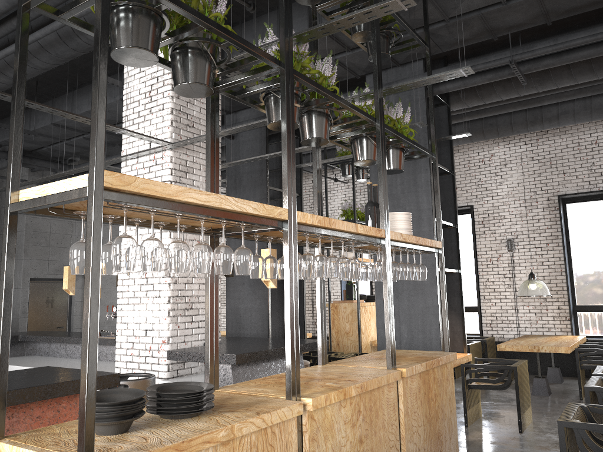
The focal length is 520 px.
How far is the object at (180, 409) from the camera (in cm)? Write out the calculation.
Opposite edges: (147, 412), (213, 406)
Actual size: about 30.7 cm
Size in pixels = sqrt((213 - 147)^2 + (412 - 406)^2) = 66 px
Distance = focal length * actual size / size in pixels = 520 * 30.7 / 66 = 241.9 cm
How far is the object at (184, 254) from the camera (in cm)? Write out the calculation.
Opposite edges: (180, 226), (185, 276)
Actual size: about 26.5 cm
Size in pixels = sqrt((185 - 180)^2 + (276 - 226)^2) = 50 px
Distance = focal length * actual size / size in pixels = 520 * 26.5 / 50 = 275.6 cm
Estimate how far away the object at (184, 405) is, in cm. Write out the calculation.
Opposite edges: (146, 404), (213, 400)
Actual size: about 30.8 cm
Size in pixels = sqrt((213 - 146)^2 + (404 - 400)^2) = 67 px
Distance = focal length * actual size / size in pixels = 520 * 30.8 / 67 = 239.0 cm
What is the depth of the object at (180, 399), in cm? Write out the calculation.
Opposite edges: (146, 399), (212, 394)
Actual size: about 30.7 cm
Size in pixels = sqrt((212 - 146)^2 + (399 - 394)^2) = 66 px
Distance = focal length * actual size / size in pixels = 520 * 30.7 / 66 = 241.9 cm
